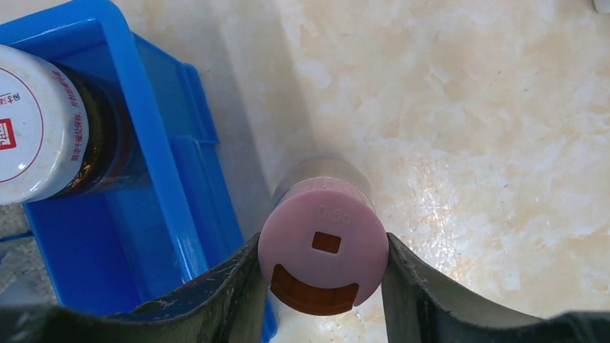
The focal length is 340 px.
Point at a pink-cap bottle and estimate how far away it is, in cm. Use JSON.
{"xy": [323, 240], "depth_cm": 11.7}
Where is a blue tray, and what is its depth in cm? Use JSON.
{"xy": [129, 241], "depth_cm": 23.3}
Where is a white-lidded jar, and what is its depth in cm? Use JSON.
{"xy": [68, 142], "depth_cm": 13.1}
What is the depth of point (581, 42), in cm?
21.4
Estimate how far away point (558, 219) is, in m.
0.224
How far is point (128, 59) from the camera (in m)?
0.142
